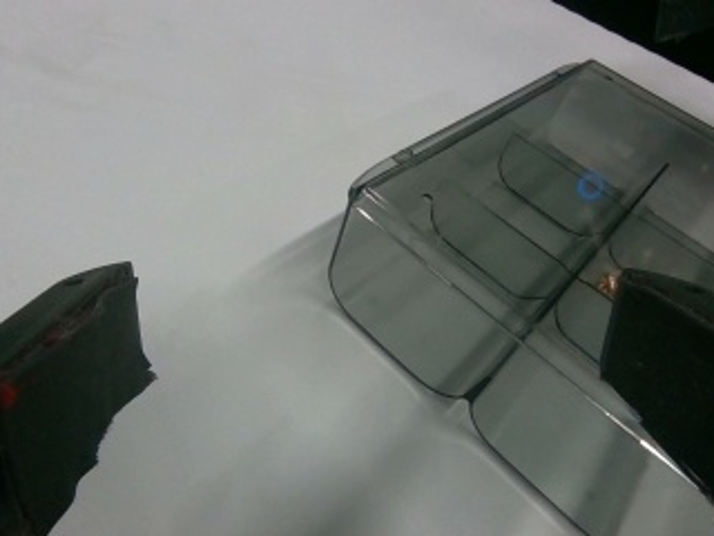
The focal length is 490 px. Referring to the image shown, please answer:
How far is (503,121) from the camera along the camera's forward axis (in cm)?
20.1

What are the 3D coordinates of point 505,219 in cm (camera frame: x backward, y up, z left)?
(-22.4, 2.2, -6.7)

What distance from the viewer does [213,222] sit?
0.18 metres

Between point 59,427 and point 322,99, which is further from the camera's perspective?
point 322,99

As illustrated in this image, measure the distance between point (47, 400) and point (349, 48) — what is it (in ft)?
0.94

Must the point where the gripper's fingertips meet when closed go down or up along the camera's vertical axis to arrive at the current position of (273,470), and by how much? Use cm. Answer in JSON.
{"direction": "down", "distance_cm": 4.7}

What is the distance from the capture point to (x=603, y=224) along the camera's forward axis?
9.40 inches

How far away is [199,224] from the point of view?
0.18 m

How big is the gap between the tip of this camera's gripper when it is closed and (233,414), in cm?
5.6

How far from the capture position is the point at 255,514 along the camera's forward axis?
0.398 feet

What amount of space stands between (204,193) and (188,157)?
22 mm

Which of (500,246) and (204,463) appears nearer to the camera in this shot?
(204,463)

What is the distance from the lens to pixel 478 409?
14.4 centimetres

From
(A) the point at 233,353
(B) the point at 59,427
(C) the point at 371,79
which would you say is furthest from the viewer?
(C) the point at 371,79

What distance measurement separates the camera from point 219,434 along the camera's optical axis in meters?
0.13

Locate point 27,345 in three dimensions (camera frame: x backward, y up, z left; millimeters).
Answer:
(-59, -10, 42)

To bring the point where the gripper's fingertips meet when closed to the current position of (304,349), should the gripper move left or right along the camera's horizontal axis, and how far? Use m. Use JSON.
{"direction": "left", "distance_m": 0.019}

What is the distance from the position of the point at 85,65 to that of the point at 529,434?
243mm

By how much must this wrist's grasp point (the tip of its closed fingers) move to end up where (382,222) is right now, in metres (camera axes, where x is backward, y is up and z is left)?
(-0.020, 0.020, -0.005)

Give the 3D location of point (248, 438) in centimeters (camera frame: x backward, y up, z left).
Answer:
(-13.3, -4.7, 3.0)

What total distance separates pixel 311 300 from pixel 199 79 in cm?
14.1

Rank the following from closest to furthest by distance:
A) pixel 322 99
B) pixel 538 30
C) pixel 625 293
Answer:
pixel 625 293, pixel 322 99, pixel 538 30

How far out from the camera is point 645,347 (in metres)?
0.08

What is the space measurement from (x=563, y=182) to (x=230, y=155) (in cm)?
16.7

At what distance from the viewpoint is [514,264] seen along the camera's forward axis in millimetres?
206

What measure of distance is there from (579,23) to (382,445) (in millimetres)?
440

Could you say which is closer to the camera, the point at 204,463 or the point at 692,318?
the point at 692,318
